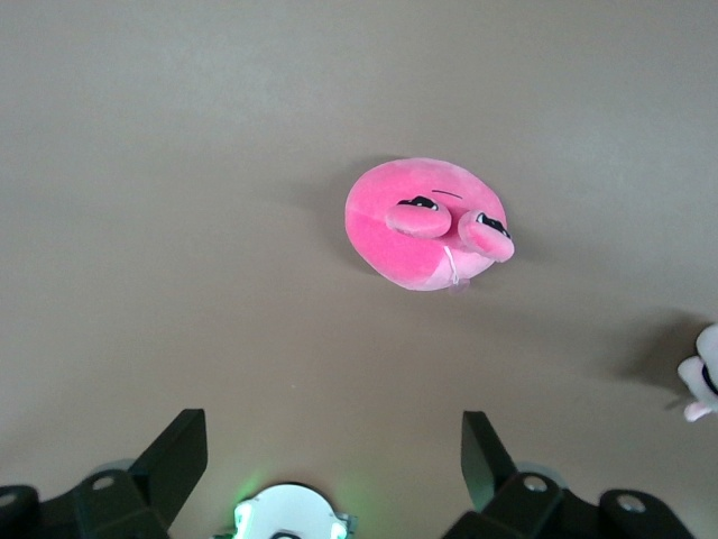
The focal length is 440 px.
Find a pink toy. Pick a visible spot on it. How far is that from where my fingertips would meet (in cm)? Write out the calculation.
Where the fingertips would meet: at (334, 438), depth: about 16.4 cm
Pink toy: at (424, 221), depth: about 39.1 cm
Ahead = object depth - fingertip depth = 39.1 - 16.4 = 22.7 cm
Right of the fingertips: about 6.6 cm
Down from the fingertips: about -10.9 cm
Straight-line distance = sqrt(ahead^2 + right^2 + down^2) = sqrt(22.7^2 + 6.6^2 + (-10.9)^2) = 26.0 cm
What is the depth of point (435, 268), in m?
0.457
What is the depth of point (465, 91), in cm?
51.9
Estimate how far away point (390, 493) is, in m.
0.692
